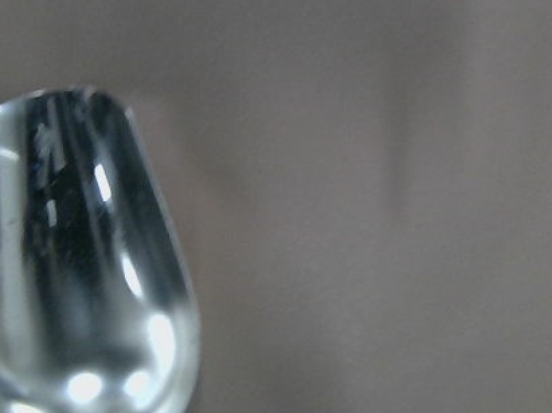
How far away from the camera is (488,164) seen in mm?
264

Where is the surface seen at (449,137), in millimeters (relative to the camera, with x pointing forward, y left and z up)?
(262, -73, 29)

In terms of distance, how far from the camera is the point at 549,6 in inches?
9.90

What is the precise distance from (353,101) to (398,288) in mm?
85

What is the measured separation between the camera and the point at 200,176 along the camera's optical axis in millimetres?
266

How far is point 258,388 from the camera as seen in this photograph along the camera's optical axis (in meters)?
0.28

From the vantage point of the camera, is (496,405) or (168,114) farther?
(496,405)

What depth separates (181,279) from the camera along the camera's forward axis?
0.26 metres

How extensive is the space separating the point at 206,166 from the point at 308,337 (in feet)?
0.29

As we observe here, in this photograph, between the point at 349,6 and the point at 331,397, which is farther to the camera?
the point at 331,397

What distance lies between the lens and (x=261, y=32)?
25.4cm

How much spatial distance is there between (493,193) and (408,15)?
84 millimetres

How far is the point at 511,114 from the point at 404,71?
0.05 metres

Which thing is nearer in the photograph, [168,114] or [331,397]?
[168,114]

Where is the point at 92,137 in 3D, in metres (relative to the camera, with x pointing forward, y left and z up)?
(0.245, 0.072, 0.027)

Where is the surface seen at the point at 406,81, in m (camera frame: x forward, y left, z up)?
(0.257, -0.054, 0.052)

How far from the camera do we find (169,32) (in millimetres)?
254

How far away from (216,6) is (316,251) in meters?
0.11

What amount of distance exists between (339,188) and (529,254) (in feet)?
0.30

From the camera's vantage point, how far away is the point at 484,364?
0.28 m

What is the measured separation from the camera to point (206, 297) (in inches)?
10.86
